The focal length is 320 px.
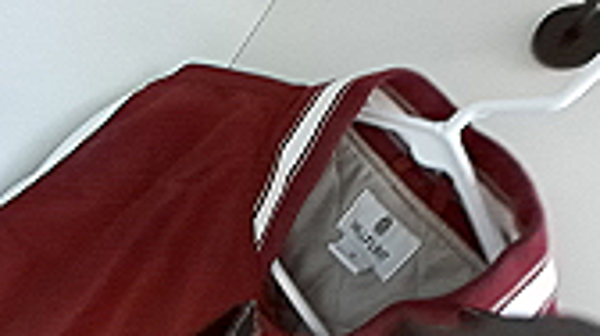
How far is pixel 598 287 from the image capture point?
199 millimetres

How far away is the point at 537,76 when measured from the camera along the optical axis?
23.5cm

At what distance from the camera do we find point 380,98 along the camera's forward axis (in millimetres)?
208

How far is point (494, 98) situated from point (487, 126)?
25mm

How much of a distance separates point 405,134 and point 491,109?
9.0 centimetres

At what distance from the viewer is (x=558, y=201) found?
214 mm

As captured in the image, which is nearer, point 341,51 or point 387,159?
point 387,159

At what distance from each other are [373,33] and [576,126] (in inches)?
6.83

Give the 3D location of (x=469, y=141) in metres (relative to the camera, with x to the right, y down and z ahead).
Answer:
(0.107, -0.022, 0.197)

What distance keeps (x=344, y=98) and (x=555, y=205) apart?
0.161 meters

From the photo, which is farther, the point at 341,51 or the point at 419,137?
the point at 341,51

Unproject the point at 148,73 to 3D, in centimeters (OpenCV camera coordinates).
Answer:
(-14.4, -10.1, 31.3)

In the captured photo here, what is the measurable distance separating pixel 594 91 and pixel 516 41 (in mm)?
63

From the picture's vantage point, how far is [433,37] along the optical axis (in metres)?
0.270

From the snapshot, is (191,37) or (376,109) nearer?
(376,109)

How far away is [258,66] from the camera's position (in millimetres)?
347

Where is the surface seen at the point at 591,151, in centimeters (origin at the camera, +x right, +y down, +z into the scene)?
(20.0, -1.7, 21.5)

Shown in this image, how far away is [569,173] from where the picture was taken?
0.217m

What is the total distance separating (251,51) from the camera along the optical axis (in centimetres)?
35.2

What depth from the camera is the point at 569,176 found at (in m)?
0.217

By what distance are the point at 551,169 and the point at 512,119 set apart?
44mm
